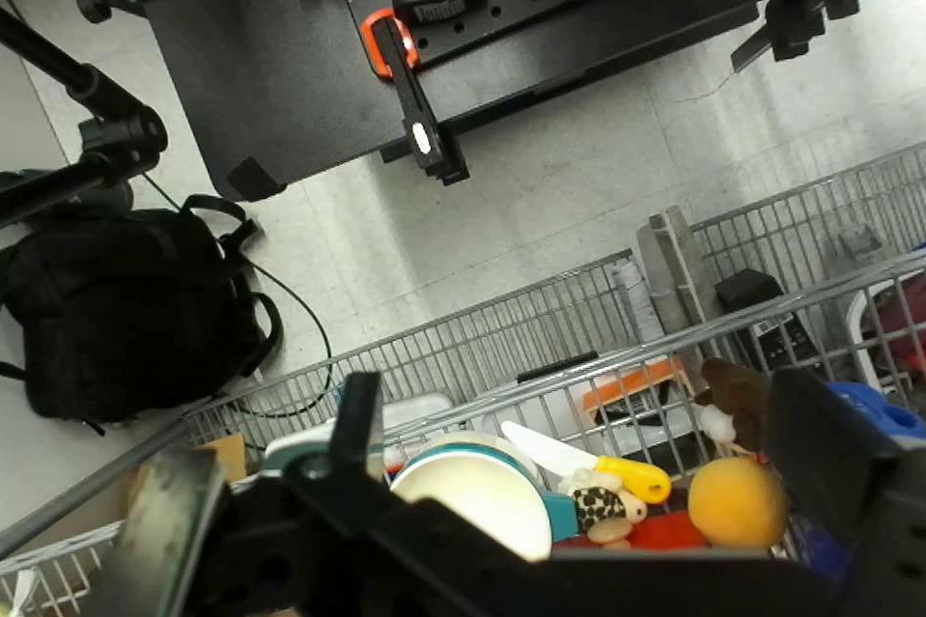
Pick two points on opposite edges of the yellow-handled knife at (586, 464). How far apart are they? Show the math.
Physical size ≈ 12.1 cm
Opposite edges: (510, 440), (670, 490)
Size in pixels = √((670 - 510)² + (490 - 440)²) = 168 px
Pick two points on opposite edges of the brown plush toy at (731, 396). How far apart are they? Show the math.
Physical size ≈ 5.8 cm
Opposite edges: (722, 447), (737, 365)
Size in pixels = √((737 - 722)² + (447 - 365)²) = 83 px
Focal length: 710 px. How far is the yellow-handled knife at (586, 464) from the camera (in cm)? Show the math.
Distance = focal length · physical size / size in pixels = 710 · 12.1 / 168 = 51.1 cm
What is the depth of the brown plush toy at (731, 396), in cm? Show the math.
Distance = focal length · physical size / size in pixels = 710 · 5.8 / 83 = 49.6 cm
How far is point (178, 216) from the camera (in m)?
1.23
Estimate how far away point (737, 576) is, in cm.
9.2
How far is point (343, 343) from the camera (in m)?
1.31
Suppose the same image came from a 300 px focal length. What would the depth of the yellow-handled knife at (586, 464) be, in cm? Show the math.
Distance = focal length · physical size / size in pixels = 300 · 12.1 / 168 = 21.6 cm
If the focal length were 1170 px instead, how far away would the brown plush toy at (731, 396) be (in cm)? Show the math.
Distance = focal length · physical size / size in pixels = 1170 · 5.8 / 83 = 81.8 cm
